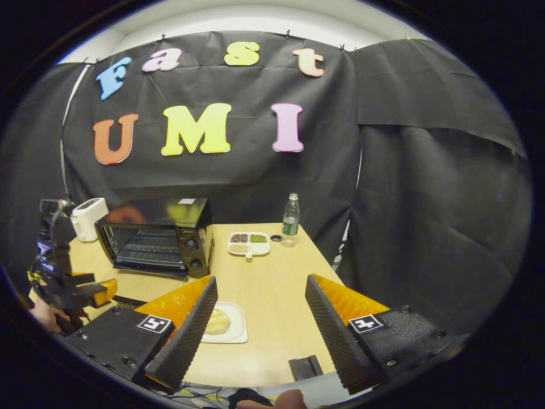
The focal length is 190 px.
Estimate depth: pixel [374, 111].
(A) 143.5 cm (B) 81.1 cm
(B)
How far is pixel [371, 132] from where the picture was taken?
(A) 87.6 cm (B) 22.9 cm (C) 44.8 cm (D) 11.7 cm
(A)
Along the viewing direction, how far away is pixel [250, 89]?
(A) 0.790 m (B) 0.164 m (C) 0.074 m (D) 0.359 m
(A)
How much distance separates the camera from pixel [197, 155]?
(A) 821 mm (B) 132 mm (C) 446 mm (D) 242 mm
(A)
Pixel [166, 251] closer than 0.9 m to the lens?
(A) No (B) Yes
(B)
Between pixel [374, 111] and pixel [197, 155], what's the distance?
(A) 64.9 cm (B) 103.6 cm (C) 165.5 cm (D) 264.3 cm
(B)
